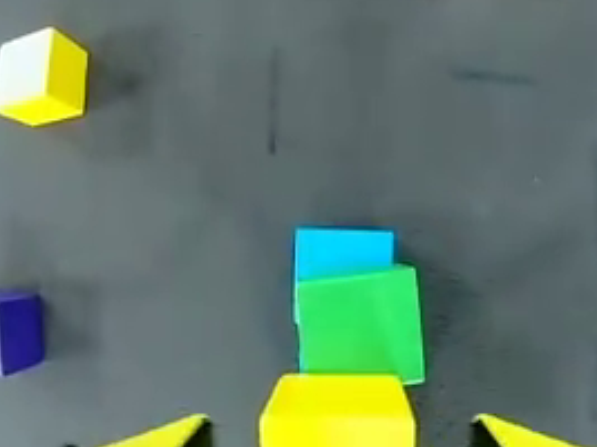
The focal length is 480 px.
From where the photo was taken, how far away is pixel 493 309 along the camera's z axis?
0.162 metres

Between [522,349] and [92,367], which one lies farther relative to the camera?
[92,367]

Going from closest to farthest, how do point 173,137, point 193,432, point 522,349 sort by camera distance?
point 193,432 < point 522,349 < point 173,137

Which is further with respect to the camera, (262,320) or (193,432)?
(262,320)

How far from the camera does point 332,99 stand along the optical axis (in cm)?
17.3

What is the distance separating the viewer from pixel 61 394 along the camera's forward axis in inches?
7.23

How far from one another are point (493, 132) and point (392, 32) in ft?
0.180

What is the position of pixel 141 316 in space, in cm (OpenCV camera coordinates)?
(-6.3, 3.6, 17.9)

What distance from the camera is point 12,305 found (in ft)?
0.547

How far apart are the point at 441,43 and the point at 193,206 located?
11.4cm

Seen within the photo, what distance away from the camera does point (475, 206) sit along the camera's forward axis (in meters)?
0.164

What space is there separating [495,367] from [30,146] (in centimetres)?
21.8

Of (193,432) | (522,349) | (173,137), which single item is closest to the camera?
(193,432)

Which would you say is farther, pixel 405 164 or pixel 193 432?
pixel 405 164

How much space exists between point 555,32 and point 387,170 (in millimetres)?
93

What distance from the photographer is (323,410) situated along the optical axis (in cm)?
8.5

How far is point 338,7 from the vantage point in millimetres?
174

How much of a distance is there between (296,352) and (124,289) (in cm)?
7.3

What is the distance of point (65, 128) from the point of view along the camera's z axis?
0.187m

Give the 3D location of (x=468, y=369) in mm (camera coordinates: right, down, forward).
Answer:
(63, 55, 162)

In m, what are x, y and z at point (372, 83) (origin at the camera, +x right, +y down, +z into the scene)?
(0.027, -0.053, 0.171)

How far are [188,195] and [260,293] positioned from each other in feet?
0.152

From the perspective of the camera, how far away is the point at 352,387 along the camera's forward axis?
3.93 inches
